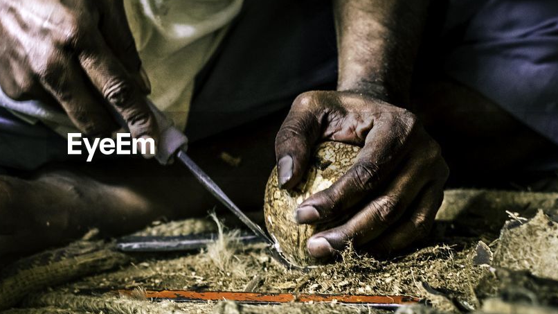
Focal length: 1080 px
Can you tell how far the metal chisel near (176, 152) is from the camera? Answer: about 0.904m
Looking at this photo, what's the depth of the surface at (147, 223)? Answer: about 1.022m
The coconut near (293, 197) or the surface at (501, 169): which one is farther away from the camera? Answer: the surface at (501, 169)
I need to know which of the surface at (25, 61) and the surface at (517, 53) is farther from the camera. Answer: the surface at (517, 53)
Can you estimate how far the surface at (517, 53) is from the metal chisel near (176, 152)? Answer: about 0.376m
Tell me how far it is between the surface at (147, 223) and the coconut near (293, 197). Answer: about 0.219m
